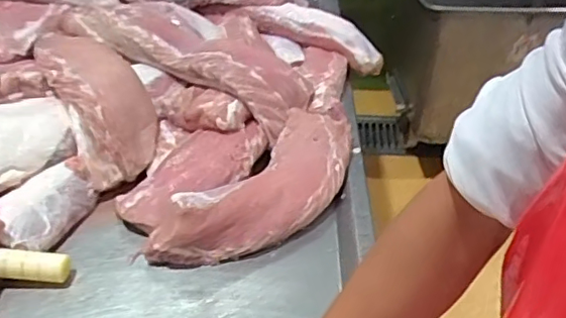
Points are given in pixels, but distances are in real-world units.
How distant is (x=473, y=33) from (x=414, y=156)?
0.609 metres

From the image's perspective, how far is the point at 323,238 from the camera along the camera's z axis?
0.841 m

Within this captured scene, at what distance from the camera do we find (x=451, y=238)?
1.424 ft

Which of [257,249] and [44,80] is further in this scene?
[44,80]

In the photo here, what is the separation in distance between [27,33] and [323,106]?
540 mm

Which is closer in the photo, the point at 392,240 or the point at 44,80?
the point at 392,240

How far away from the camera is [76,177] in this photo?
2.948 feet

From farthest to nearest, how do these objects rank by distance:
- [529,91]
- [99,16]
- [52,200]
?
[99,16] → [52,200] → [529,91]

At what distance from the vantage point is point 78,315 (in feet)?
2.440

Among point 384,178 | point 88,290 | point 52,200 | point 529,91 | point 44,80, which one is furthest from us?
point 384,178

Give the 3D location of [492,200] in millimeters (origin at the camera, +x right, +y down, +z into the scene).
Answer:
(136, 27, 376)

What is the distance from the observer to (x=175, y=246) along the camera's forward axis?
78.7 centimetres

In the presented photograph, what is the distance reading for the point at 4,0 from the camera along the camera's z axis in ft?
3.840

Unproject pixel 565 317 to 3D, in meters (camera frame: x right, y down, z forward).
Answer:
(0.135, 0.076, 0.270)

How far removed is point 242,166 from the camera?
0.919m

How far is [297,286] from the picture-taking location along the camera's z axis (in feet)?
2.549

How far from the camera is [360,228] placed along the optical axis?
2.697 feet

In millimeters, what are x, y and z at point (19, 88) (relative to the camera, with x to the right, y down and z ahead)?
(-407, -108, 987)

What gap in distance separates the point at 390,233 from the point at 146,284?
430 mm

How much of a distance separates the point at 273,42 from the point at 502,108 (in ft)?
2.862

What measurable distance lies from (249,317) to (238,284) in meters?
0.058

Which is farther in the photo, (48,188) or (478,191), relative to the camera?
(48,188)

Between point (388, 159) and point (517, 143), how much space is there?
6.335 ft
